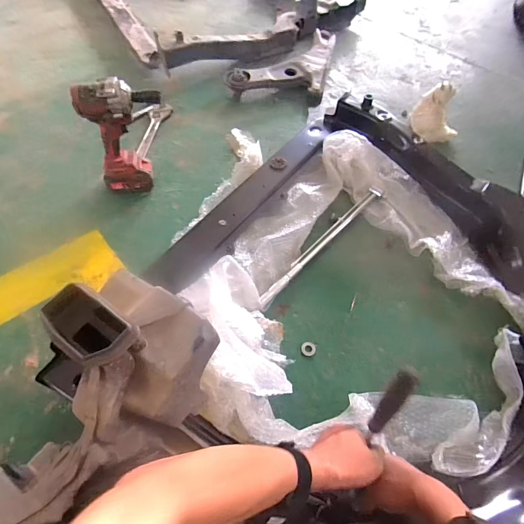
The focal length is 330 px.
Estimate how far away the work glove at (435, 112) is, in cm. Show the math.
Opposite edges: (442, 82), (442, 143)
Actual size ≈ 19.1 cm
Size in the image = 143 − 82 = 61 px
Distance from the camera = focal length × actual size / size in the image = 330 × 19.1 / 61 = 103.3 cm
